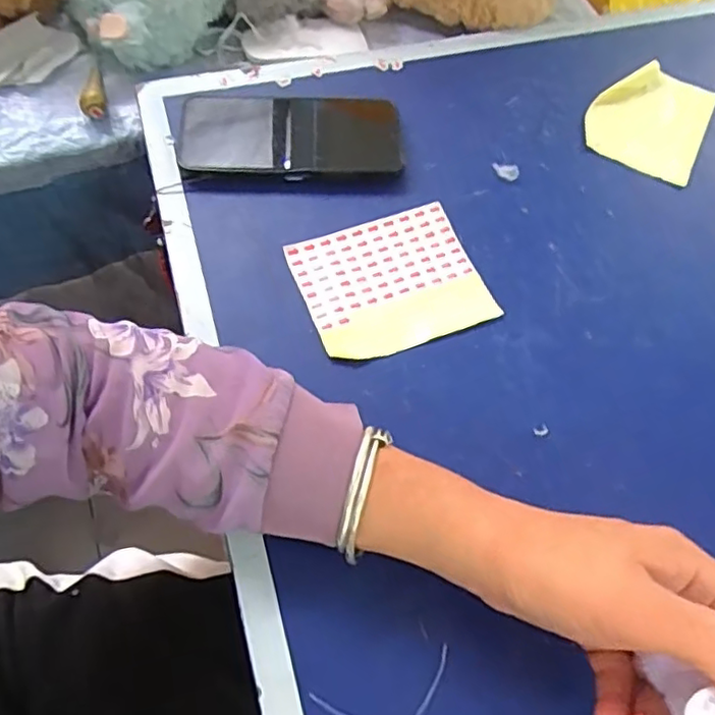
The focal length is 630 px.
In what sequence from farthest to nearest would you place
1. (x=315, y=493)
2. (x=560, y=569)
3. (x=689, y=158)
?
(x=689, y=158) > (x=315, y=493) > (x=560, y=569)

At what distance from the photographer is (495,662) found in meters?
0.34

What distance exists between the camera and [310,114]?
48.3cm

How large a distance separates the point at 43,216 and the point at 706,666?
536 millimetres

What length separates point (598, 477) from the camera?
38.6 centimetres

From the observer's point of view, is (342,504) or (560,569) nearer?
(560,569)

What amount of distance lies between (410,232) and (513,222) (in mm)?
76

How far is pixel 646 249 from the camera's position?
1.545 ft

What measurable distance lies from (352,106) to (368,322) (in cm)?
18.8

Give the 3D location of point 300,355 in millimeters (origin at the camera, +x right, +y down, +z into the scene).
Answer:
(-36, -1, 395)

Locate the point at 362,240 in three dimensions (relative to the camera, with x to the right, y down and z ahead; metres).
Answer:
(0.003, -0.083, 0.444)

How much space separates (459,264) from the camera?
446mm

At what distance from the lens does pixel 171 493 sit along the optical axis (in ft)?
1.03

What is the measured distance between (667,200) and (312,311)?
0.29 metres

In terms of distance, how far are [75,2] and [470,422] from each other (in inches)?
18.87

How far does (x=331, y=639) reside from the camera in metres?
0.33

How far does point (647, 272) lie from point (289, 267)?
0.26m

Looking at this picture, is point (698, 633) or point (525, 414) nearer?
point (698, 633)

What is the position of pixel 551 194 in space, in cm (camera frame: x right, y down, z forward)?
(14.7, -12.4, 47.7)

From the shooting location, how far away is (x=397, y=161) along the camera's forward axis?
46.3cm

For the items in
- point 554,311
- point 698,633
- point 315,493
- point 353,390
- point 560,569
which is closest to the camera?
point 698,633

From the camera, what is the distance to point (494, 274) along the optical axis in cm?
44.2

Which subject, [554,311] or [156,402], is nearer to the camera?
[156,402]
